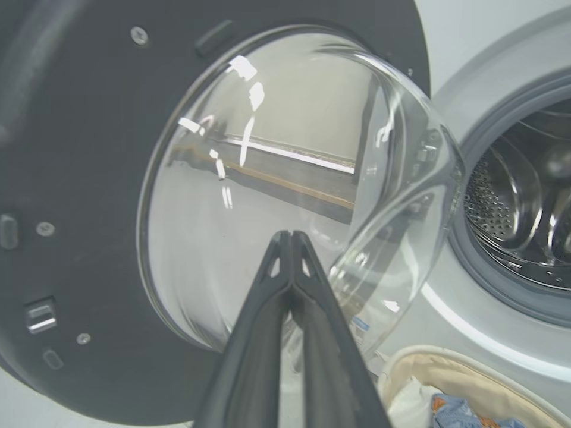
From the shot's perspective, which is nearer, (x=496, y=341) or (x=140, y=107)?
(x=140, y=107)

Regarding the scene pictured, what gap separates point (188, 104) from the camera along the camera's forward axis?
120 millimetres

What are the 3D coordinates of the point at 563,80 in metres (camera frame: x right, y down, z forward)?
(0.302, -0.145, 0.291)

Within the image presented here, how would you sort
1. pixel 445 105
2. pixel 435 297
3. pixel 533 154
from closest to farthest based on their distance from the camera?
pixel 445 105
pixel 435 297
pixel 533 154

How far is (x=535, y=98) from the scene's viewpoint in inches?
12.35

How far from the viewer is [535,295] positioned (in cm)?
39.5

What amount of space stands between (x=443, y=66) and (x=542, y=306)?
0.35 m

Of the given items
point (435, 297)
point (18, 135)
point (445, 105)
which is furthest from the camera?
point (435, 297)

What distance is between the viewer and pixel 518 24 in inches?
11.17

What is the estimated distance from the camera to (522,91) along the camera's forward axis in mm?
317

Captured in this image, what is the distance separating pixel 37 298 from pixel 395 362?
0.46m

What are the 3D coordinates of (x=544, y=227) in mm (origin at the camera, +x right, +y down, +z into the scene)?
(596, 33, 639)

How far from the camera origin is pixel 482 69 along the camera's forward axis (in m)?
0.33

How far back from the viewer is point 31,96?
90 millimetres

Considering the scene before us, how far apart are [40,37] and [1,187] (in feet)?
0.16

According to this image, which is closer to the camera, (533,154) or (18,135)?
(18,135)

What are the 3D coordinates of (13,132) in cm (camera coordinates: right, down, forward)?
(-8.5, -2.5, 9.0)

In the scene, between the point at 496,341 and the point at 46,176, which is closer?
the point at 46,176

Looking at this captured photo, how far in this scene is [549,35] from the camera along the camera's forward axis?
0.28 meters

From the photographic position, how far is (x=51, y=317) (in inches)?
4.31

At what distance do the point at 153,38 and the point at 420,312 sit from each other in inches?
20.43

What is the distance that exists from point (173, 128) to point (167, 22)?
0.127 feet

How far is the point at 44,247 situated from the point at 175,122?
6.4 cm
